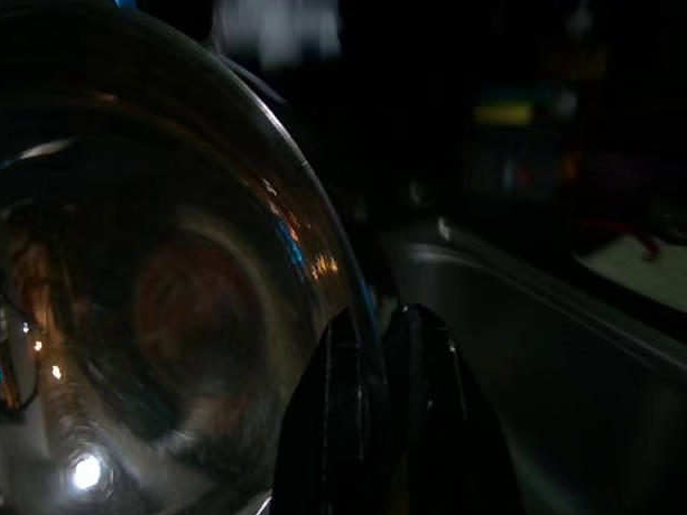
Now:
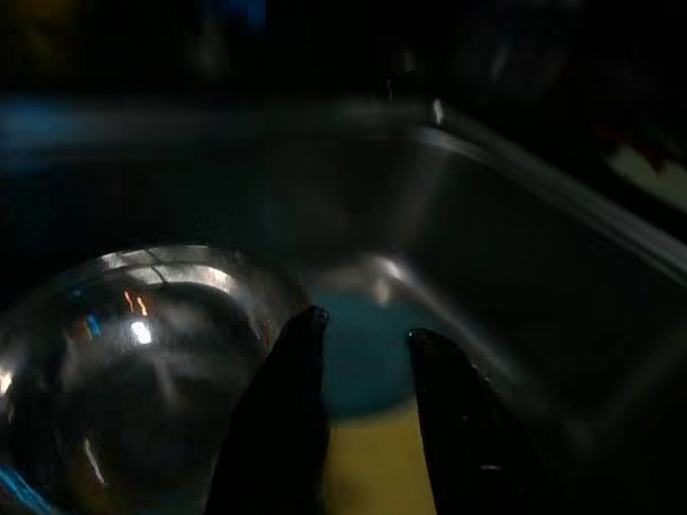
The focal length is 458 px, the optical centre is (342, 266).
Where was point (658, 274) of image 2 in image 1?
[632, 367]
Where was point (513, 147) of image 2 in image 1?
[504, 254]
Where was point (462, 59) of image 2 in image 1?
[470, 179]
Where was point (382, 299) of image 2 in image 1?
hidden
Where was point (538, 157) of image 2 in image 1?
[525, 261]
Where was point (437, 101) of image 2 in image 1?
[441, 221]
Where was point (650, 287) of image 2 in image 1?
[628, 379]
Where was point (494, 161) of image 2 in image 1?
[486, 269]
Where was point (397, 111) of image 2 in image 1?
[400, 237]
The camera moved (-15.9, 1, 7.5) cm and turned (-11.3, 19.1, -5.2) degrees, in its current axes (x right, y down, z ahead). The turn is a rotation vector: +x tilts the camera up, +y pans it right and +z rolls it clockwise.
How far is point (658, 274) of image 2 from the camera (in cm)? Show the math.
In image 1: (632, 367)
Lens distortion: small
Corrected for the turn = (632, 367) rotated by (11.3, -19.1, 5.2) degrees = (441, 283)
Shift in x = 441 - 658 = -217 px
Pixels from centre = 441 - 342 = 99 px
Depth = (focal length * move right - pixels from centre * move ahead) / shift = (458 * (-15.9) - 99 * 7.5) / (-217) = (-7282.2 - 742.5) / (-217) = -8024.7 / (-217) = 37.0 cm
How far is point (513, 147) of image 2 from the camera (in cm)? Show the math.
In image 1: (504, 254)
Lens distortion: small
Corrected for the turn = (504, 254) rotated by (11.3, -19.1, 5.2) degrees = (351, 172)
Shift in x = 351 - 513 = -162 px
Pixels from centre = 351 - 342 = 9 px
Depth = (focal length * move right - pixels from centre * move ahead) / shift = (458 * (-15.9) - 9 * 7.5) / (-162) = (-7282.2 - 67.5) / (-162) = -7349.7 / (-162) = 45.4 cm
